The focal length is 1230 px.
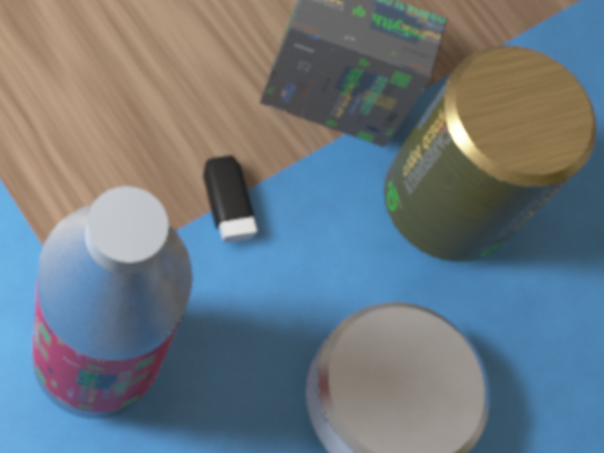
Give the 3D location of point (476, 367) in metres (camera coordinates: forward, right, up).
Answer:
(0.617, 0.084, -0.068)

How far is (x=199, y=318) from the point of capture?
2.071ft

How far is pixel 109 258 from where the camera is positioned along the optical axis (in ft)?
1.459

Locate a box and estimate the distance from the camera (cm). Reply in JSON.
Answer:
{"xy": [352, 59], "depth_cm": 62.1}

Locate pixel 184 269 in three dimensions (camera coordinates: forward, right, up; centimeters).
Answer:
(49.8, -4.7, -1.8)

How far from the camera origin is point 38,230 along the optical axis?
62.9cm

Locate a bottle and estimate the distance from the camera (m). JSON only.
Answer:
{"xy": [108, 303], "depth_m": 0.472}

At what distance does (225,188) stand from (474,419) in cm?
16.9

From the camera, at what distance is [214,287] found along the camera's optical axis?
0.639 meters

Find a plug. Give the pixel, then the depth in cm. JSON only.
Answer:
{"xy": [228, 197], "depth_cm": 64.3}

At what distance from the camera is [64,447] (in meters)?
0.592

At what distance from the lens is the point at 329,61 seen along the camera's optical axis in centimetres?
62.7

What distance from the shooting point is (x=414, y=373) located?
23.95 inches

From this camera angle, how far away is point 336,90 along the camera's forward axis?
651 millimetres
